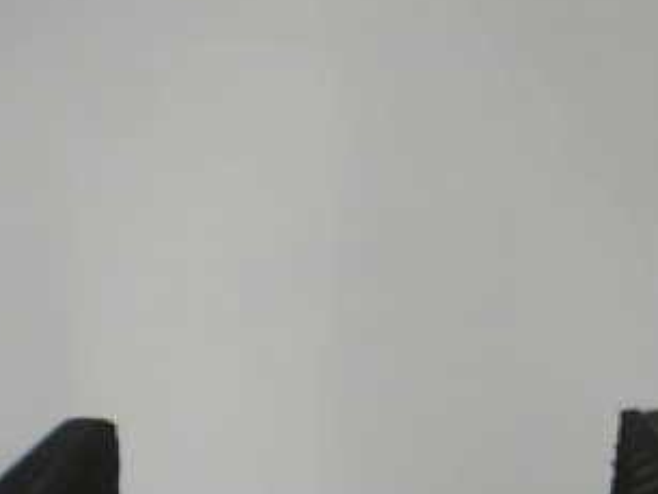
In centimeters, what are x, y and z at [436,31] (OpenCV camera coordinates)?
(5.2, -10.4, 51.2)

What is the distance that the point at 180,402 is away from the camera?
1.285 feet

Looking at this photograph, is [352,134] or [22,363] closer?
[22,363]

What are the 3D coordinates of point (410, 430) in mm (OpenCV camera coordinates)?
(30, 67, 385)

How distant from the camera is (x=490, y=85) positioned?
19.31 inches

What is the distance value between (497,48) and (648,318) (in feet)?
0.528

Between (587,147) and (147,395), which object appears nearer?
(147,395)

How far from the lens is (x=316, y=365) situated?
0.401 m

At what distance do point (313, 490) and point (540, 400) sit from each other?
3.60 inches

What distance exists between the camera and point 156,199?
0.448 metres

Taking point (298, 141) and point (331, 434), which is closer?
point (331, 434)

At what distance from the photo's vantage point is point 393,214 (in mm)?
445

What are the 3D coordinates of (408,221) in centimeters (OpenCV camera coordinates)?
(3.4, -1.1, 44.3)

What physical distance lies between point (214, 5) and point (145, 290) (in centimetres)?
16.6

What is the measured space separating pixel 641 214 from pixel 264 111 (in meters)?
0.172

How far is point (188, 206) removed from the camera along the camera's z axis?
446 mm

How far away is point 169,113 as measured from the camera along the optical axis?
0.478 meters

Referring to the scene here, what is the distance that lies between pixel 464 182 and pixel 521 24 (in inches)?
4.20

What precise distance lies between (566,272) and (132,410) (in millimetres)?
179

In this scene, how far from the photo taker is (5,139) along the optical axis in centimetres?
46.6

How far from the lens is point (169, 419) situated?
38.7cm
